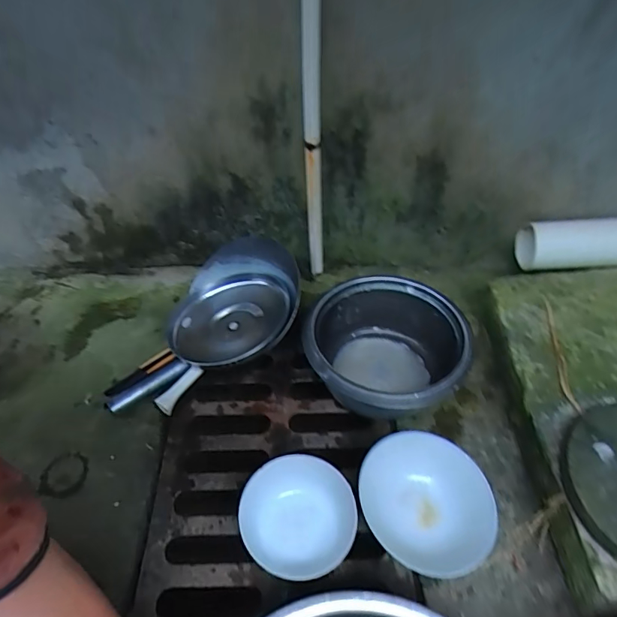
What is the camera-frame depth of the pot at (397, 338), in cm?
63.4
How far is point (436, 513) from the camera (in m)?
0.486
